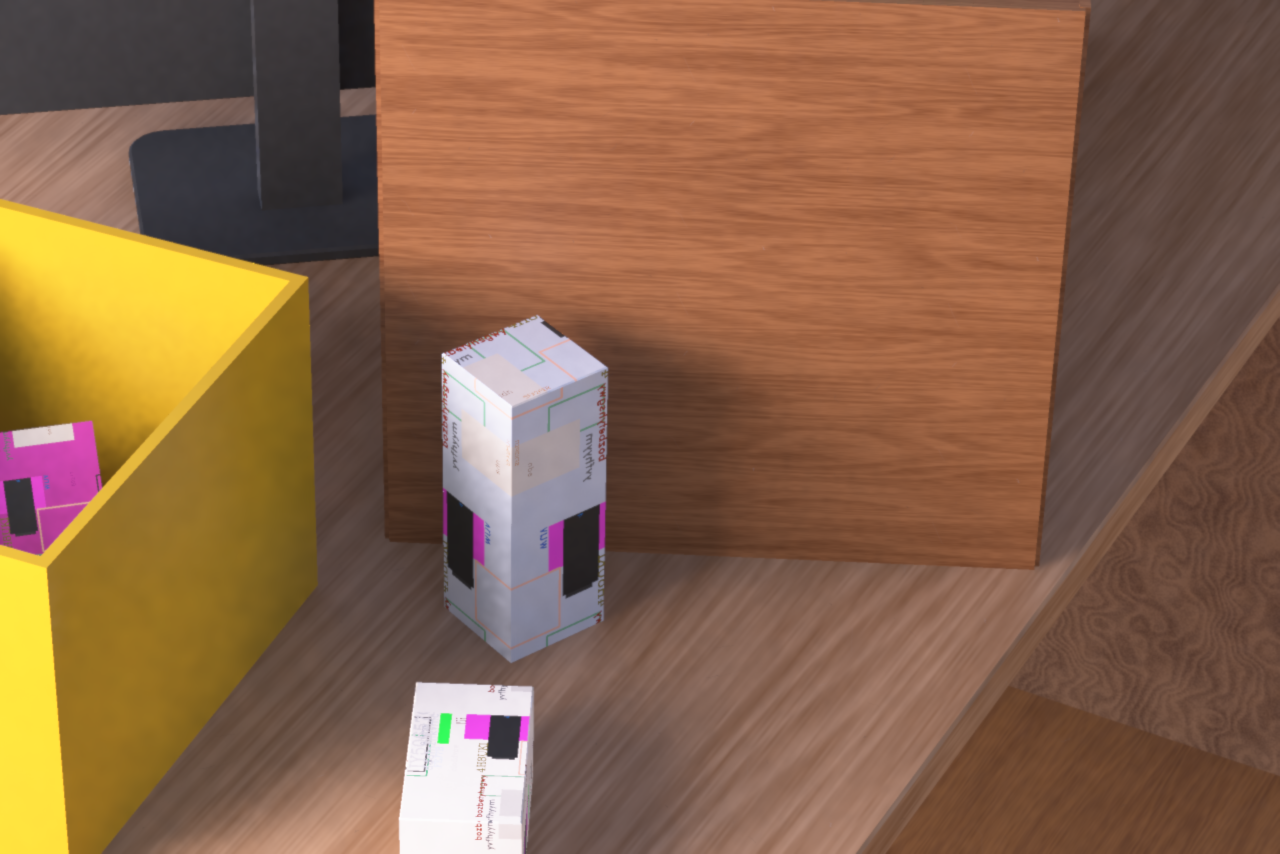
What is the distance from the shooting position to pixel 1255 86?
9.908ft

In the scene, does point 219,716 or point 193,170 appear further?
point 193,170

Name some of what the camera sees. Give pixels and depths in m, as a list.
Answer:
- box (524, 486): 2.394 m

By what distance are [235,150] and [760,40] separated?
2.160 ft

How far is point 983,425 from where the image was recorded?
2.486 meters

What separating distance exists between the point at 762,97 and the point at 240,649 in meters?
0.439

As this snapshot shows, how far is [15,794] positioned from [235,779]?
0.150 m

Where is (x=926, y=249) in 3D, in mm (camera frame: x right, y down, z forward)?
(164, -102, 2417)

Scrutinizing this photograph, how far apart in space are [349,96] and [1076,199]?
520 millimetres

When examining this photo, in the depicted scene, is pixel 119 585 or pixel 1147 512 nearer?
pixel 119 585

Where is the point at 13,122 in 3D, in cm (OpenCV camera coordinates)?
(-43.8, -21.3, 294.6)

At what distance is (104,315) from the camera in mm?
2460

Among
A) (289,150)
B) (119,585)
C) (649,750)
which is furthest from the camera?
(289,150)

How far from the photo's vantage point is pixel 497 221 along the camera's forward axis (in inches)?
95.26

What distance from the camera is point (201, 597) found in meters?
2.361

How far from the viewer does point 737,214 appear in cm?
240.9

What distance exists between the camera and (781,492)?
2.521 metres

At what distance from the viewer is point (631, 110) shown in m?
2.373
